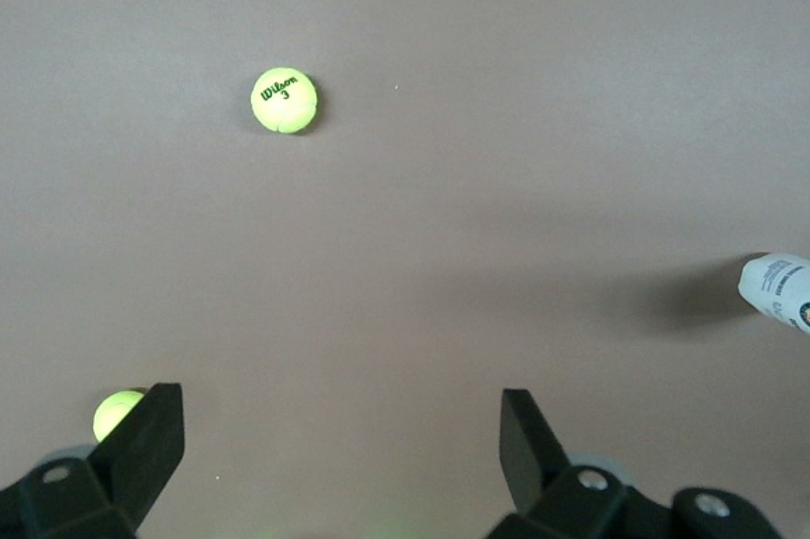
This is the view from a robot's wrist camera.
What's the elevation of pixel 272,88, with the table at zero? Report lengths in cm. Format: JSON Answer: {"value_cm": 5.7}
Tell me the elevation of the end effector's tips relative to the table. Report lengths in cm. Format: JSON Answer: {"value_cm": 47.0}
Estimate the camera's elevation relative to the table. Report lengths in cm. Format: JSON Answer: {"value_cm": 62.3}
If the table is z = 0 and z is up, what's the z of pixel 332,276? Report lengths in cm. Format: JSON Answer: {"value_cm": 0.0}
